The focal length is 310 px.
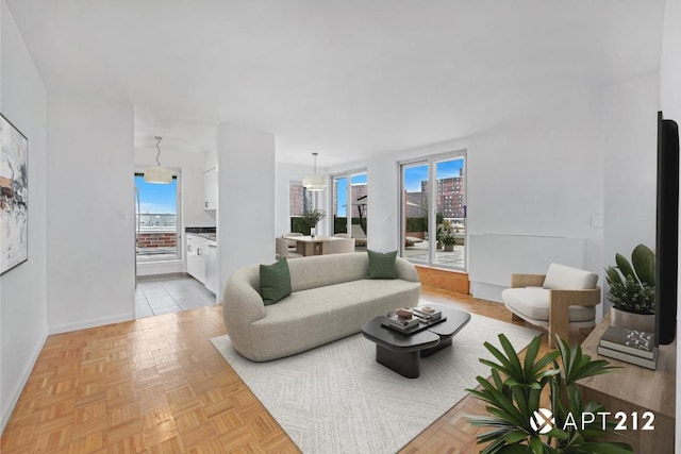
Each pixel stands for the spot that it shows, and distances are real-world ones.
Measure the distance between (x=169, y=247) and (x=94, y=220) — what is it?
3.28 meters

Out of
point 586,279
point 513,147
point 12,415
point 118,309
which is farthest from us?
point 513,147

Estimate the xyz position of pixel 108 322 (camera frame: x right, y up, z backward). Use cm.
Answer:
(-273, -112, -359)

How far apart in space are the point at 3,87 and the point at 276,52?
1810 millimetres

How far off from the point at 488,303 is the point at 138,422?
4.40 meters

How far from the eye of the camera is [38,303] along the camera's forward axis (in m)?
2.98

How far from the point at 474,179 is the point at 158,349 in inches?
193

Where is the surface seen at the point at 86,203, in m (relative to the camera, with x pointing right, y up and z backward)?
(-2.90, 0.27, -3.49)

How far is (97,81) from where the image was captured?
3.07 m

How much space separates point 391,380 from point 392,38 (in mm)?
2611

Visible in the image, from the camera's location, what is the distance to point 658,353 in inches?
71.2

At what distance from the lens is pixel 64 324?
337 centimetres

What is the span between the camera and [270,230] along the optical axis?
4934 mm

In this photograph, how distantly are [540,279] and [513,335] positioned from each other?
0.84 m

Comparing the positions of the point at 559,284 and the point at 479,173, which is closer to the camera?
the point at 559,284

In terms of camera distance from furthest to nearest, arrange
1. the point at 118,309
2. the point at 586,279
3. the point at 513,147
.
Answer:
the point at 513,147 → the point at 118,309 → the point at 586,279

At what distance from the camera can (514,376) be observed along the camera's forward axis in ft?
3.77

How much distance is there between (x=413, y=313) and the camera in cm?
280

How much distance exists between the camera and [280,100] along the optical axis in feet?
11.6

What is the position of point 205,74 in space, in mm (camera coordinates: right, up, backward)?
(-1285, 1453, -2920)

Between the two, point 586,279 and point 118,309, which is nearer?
point 586,279

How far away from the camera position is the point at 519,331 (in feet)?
11.4

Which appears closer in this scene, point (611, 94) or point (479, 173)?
point (611, 94)
